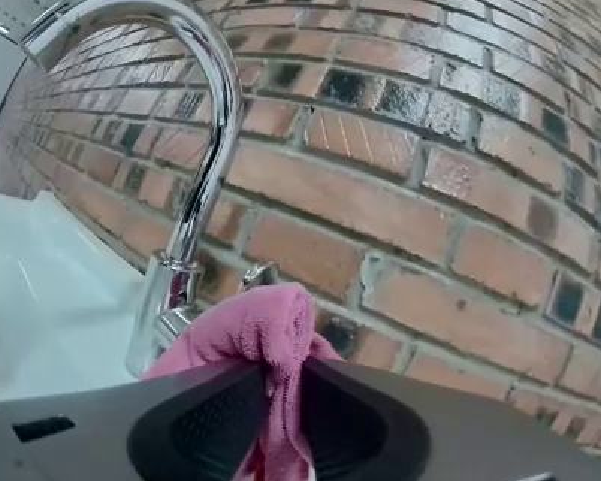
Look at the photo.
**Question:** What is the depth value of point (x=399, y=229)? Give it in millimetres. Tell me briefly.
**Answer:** About 196 millimeters from the camera.

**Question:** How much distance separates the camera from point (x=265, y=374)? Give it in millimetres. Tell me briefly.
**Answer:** 94 millimeters, roughly.

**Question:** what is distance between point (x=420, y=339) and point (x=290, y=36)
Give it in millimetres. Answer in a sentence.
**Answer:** It's about 387 millimeters.

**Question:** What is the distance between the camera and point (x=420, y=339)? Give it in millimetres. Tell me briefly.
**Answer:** Roughly 180 millimeters from the viewpoint.

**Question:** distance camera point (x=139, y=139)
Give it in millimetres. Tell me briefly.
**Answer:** Looks like 279 millimeters.

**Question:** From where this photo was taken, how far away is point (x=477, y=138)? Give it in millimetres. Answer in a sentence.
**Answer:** That's 187 millimeters.

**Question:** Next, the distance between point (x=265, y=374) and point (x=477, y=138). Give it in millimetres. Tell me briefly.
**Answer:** ~273 millimeters

